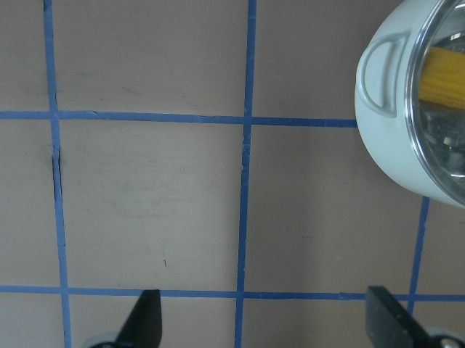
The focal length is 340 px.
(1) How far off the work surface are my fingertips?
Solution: about 280 mm
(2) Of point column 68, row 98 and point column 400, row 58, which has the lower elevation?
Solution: point column 68, row 98
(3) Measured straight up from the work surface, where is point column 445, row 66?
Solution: about 91 mm
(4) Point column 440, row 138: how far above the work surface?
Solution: about 40 mm
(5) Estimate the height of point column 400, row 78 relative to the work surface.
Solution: about 127 mm
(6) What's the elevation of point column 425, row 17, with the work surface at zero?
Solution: about 129 mm
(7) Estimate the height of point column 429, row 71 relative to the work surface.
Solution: about 90 mm
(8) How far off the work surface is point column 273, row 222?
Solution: about 0 mm
